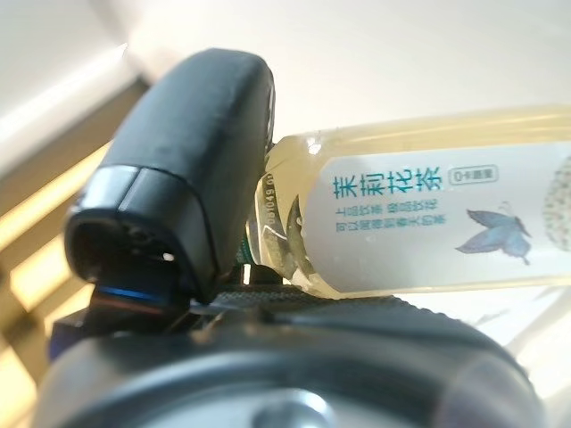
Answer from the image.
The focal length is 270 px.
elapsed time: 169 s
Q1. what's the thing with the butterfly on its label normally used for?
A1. It's for holding a drink.

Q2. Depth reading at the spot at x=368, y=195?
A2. roughly 8.2 cm

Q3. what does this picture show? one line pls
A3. A black gripper next to a labelled bottle of pale yellow tea, seen from a wrist or hand-held camera.

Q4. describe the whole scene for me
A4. A clear bottle of pale yellow drink lies sideways in the frame, with a white label carrying Chinese text and a blue butterfly. Dark gripper parts fill the left and bottom of the view. The background is a bright, pale surface with some brown and yellowish stripes on the left.

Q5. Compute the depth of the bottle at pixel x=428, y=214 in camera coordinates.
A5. roughly 8.1 cm

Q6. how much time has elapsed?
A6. 169 s

